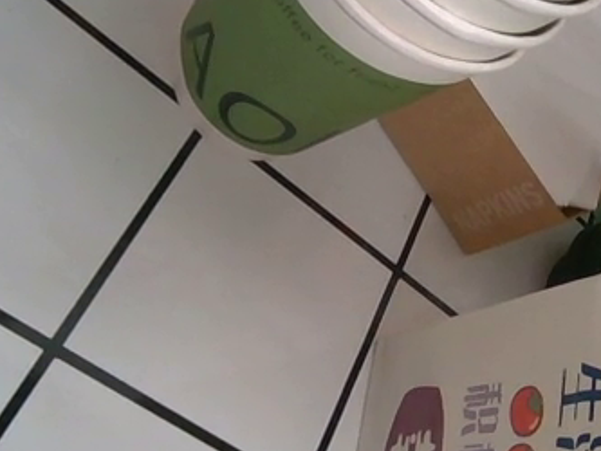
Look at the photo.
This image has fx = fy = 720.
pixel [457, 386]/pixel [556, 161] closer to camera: pixel [457, 386]
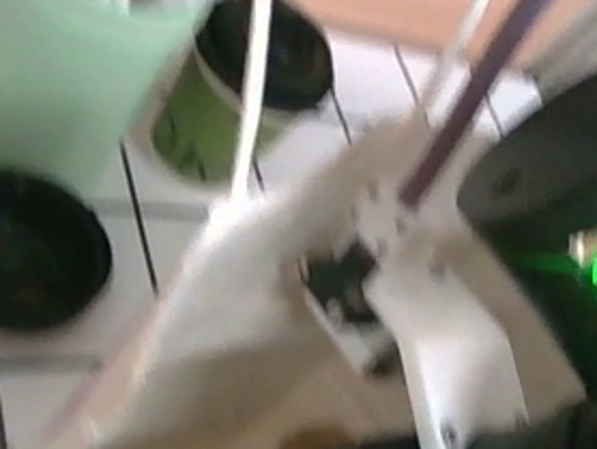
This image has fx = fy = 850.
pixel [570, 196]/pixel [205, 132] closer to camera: pixel [570, 196]
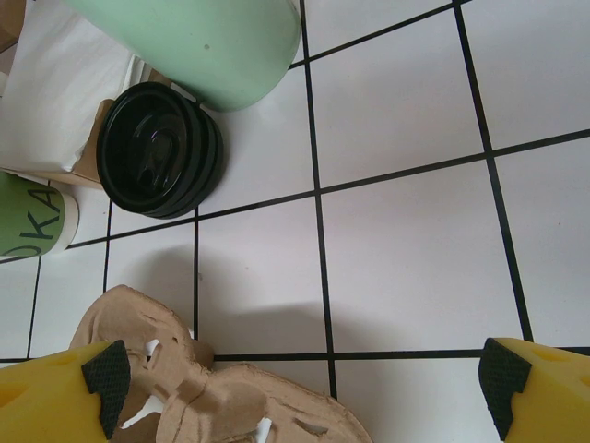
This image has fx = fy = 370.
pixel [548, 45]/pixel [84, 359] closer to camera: pixel [84, 359]
